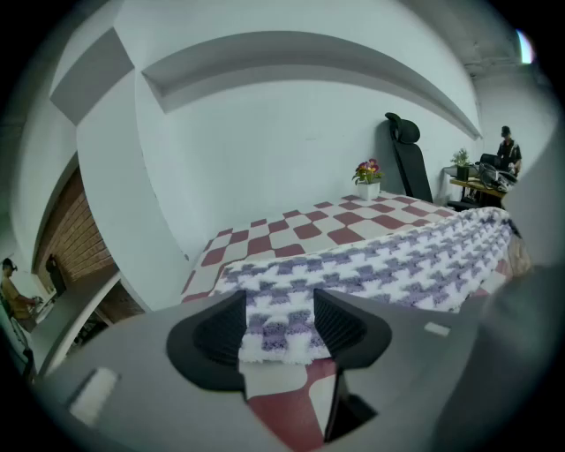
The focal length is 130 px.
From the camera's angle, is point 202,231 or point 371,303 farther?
point 202,231

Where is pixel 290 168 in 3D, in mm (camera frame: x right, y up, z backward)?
(31, 250, -549)

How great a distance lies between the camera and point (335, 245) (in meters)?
0.275

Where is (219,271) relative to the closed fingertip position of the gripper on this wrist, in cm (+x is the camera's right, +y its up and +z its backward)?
(-15.3, -5.2, -16.9)

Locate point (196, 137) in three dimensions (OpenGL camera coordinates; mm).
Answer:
(-349, 358, -423)

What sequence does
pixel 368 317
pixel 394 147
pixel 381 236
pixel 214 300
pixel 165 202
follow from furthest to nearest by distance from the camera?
pixel 394 147
pixel 165 202
pixel 381 236
pixel 214 300
pixel 368 317

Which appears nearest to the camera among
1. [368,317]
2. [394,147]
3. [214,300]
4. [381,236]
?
[368,317]

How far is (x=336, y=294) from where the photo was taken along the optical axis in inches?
3.17

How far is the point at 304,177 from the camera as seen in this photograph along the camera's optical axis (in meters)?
0.575

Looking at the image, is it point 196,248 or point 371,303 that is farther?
point 196,248

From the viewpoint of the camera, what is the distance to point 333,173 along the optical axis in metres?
0.595

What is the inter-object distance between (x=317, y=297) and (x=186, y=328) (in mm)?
83

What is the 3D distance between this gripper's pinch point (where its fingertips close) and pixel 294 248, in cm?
19.3

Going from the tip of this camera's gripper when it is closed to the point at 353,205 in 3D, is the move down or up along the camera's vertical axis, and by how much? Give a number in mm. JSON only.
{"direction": "up", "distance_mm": 130}

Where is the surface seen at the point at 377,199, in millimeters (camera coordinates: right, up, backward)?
(388, 109, -474)

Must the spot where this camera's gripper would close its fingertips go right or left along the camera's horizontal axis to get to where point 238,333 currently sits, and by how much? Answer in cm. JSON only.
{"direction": "left", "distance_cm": 3.9}

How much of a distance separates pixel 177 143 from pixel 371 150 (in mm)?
934

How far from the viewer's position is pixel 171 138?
394 mm

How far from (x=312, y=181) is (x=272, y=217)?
25.3cm

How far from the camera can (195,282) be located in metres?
0.255

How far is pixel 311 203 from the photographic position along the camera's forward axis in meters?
0.611

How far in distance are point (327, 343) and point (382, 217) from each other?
0.385 m

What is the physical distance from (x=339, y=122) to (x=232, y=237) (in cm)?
69.8

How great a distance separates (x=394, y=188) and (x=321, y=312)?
3.245 ft

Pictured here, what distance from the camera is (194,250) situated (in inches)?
18.12

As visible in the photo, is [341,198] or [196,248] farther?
[341,198]

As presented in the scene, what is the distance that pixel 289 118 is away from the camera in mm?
472
